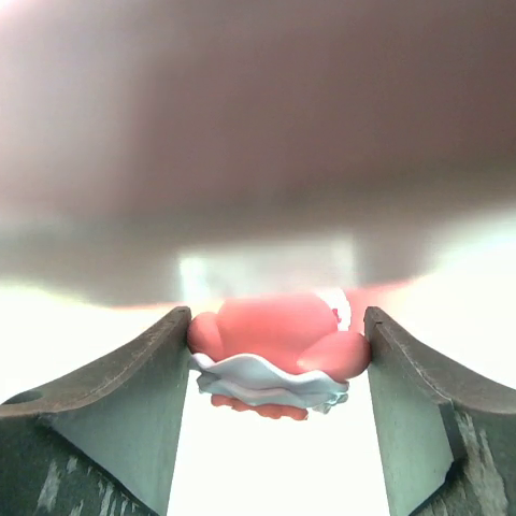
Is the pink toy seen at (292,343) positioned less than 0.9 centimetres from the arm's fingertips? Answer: no
